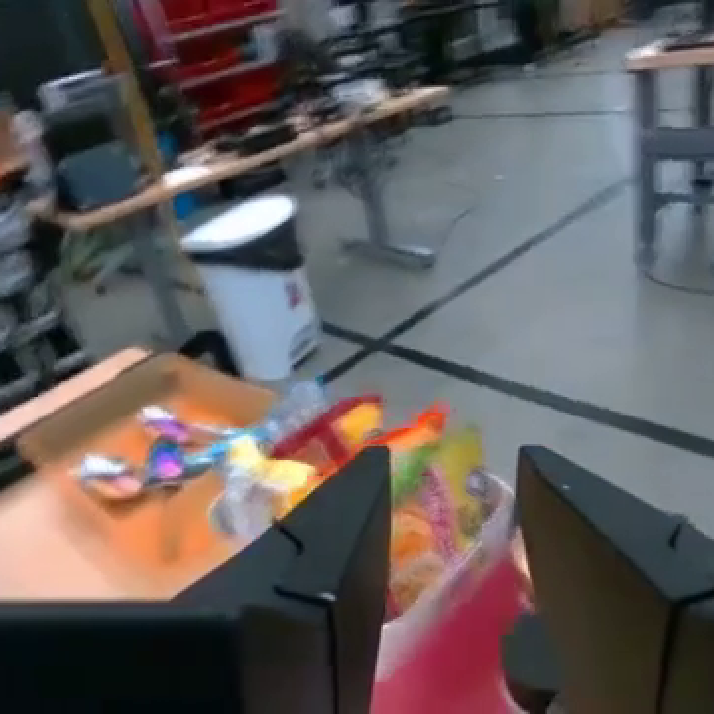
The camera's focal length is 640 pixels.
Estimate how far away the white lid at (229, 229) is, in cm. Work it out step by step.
Actual size ≈ 44.9 cm
Endpoints: (185, 249), (294, 201)
Size in pixels = √((294 − 185)² + (249 − 201)²) = 119 px
Depth = focal length × actual size ÷ size in pixels = 640 × 44.9 ÷ 119 = 241.5 cm
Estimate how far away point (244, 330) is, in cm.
245.3
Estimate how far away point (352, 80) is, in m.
3.234
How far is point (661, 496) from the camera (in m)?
1.612
